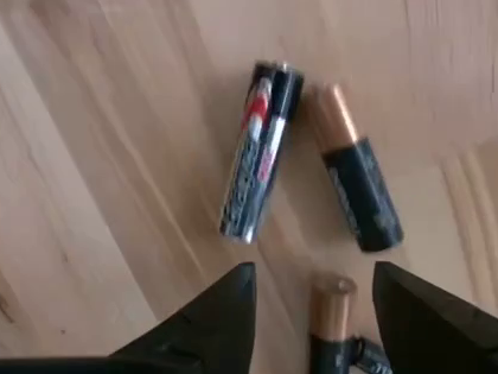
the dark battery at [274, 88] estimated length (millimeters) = 51
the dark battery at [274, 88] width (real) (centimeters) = 1.2
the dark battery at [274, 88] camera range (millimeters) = 105
